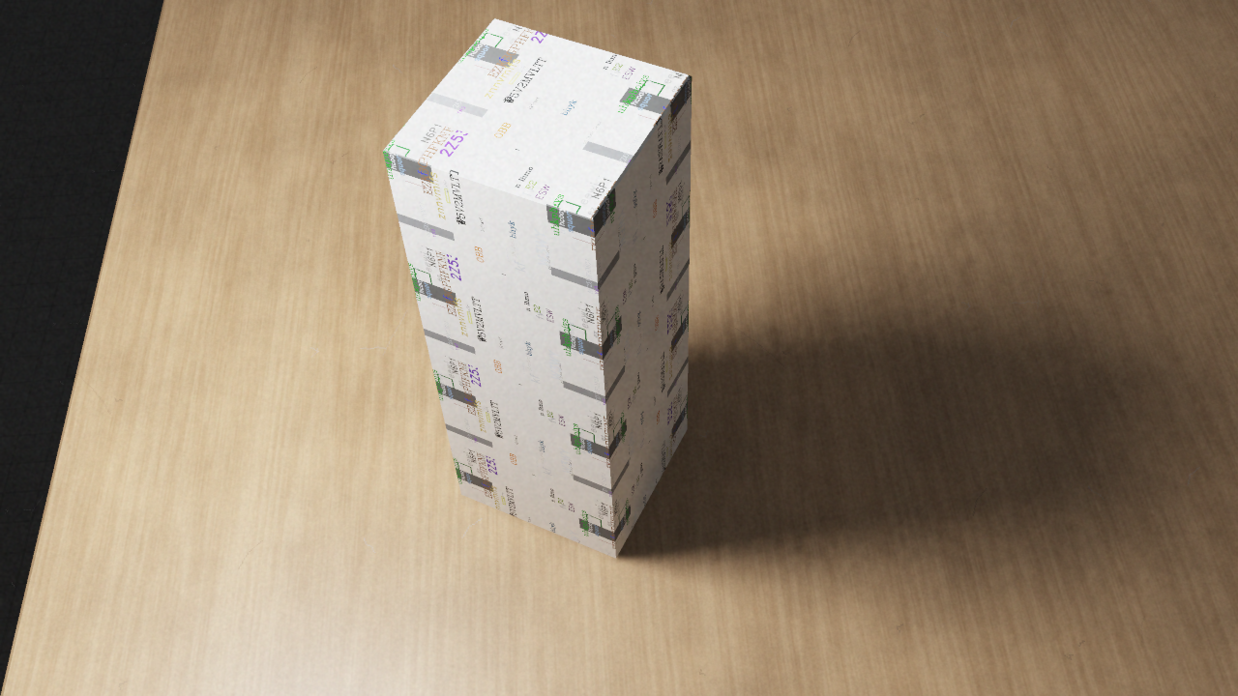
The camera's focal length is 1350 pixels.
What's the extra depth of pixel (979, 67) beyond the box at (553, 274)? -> 29.7 cm.
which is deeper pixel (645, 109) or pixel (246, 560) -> Pixel (246, 560).
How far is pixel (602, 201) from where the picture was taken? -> 38.5 cm.
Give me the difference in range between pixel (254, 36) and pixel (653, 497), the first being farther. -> 19.3 cm.
